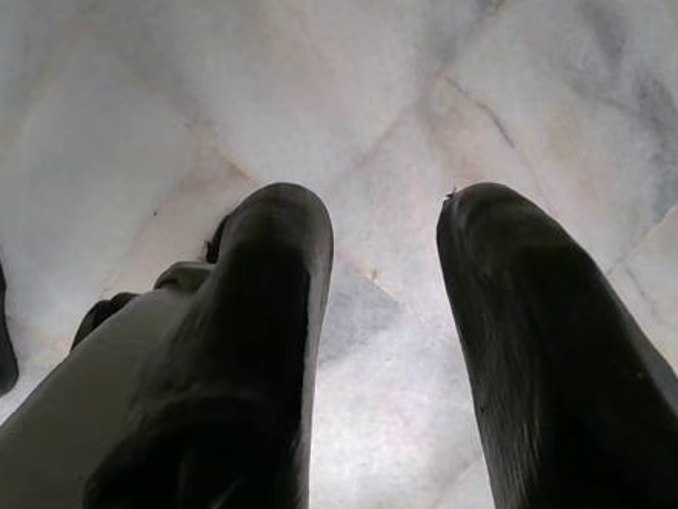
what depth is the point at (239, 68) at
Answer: Approximately 615 mm
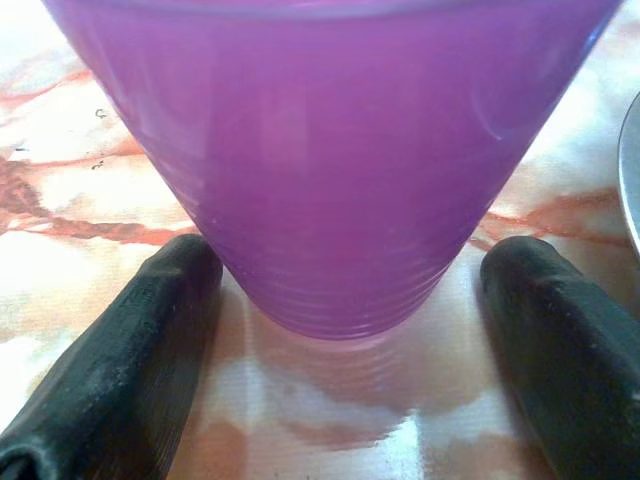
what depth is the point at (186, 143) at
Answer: Approximately 51 mm
